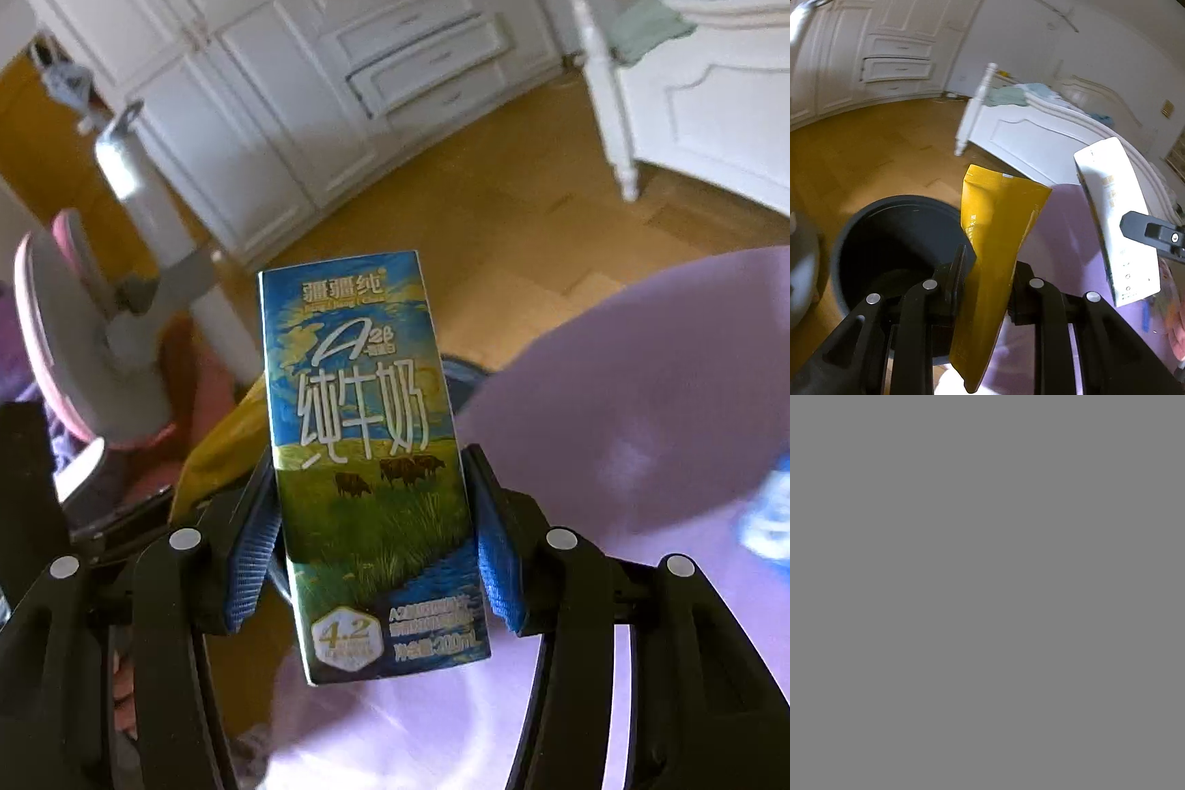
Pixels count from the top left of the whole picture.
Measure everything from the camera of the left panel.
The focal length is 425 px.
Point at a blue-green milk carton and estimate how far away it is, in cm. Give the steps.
Location: (365, 449)
Edge pixels: (277, 480), (458, 455)
Size in the image = sqrt((458 - 277)**2 + (480 - 455)**2) = 183 px
True size ~ 4.7 cm
Depth = focal length * true size / size in the image = 425 * 4.7 / 183 = 10.9 cm
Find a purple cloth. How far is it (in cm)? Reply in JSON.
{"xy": [673, 381], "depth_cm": 17.9}
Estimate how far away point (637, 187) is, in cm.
99.7
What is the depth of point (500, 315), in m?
1.021
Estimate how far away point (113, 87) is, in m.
1.204
